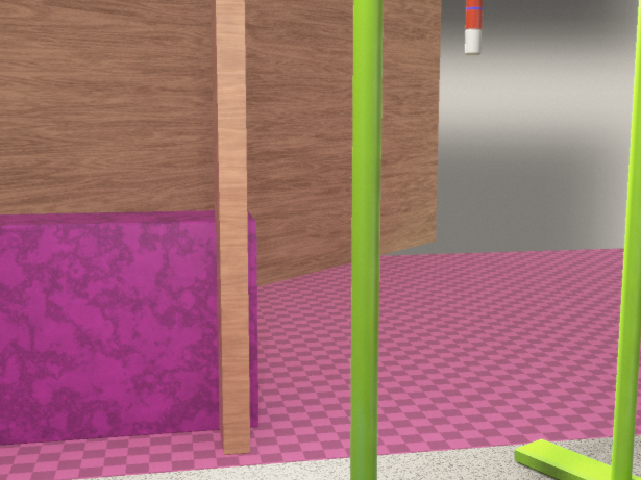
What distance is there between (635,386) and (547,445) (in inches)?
3.96

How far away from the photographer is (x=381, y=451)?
2.253 metres

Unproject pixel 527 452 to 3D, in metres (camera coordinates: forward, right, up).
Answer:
(0.622, 0.150, -0.154)

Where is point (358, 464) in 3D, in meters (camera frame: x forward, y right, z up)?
(0.427, 0.019, -0.111)

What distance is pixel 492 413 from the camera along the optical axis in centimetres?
251.7

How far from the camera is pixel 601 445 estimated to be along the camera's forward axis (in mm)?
663

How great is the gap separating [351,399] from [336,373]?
8.194ft

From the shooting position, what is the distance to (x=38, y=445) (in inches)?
90.82

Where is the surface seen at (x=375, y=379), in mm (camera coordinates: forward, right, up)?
(421, 27, -68)

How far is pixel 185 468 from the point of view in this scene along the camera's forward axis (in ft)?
7.083

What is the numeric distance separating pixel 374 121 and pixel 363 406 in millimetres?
138

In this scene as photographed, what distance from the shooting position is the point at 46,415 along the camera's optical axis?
2.312m

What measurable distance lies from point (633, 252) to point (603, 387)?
235.2 centimetres

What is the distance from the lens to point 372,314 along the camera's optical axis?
0.414 meters

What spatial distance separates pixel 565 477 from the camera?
0.595m

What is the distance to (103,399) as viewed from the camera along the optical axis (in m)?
2.331
